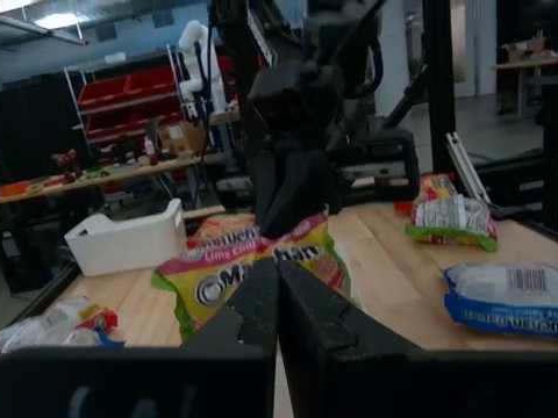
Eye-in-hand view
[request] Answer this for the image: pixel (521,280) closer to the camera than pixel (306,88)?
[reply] no
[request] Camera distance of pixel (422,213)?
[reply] Estimated at 22.2 inches.
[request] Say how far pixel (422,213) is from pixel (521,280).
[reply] ~8.2 inches
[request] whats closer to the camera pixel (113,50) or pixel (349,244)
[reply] Pixel (349,244) is closer.
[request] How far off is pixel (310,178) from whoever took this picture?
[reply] Pixel (310,178) sits about 11.2 inches away.
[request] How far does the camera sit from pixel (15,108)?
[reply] Depth: 124.7 inches.
